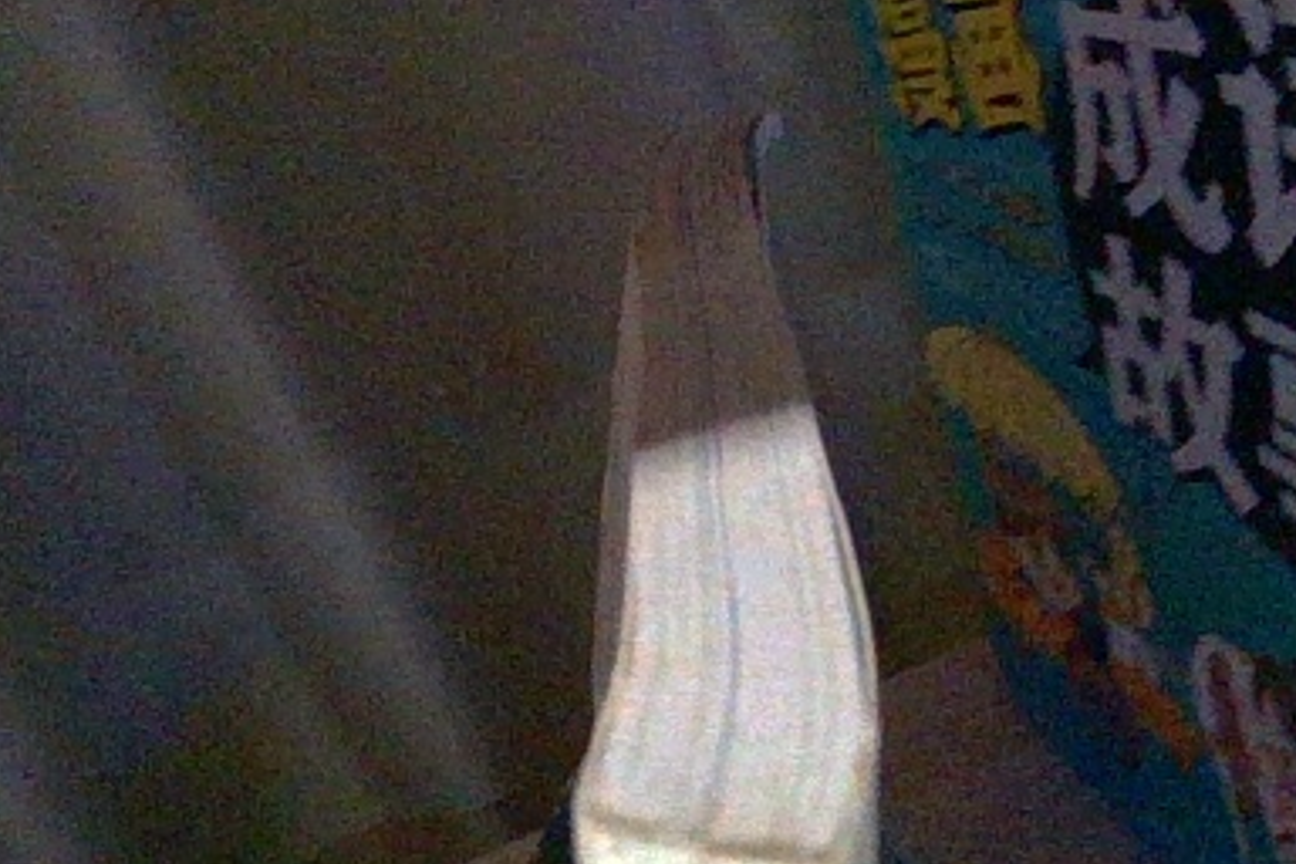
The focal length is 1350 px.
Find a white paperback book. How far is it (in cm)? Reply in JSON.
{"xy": [730, 767], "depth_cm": 6.5}
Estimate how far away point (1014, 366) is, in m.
0.259
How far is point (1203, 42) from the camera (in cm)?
16.4
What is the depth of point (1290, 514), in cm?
18.8
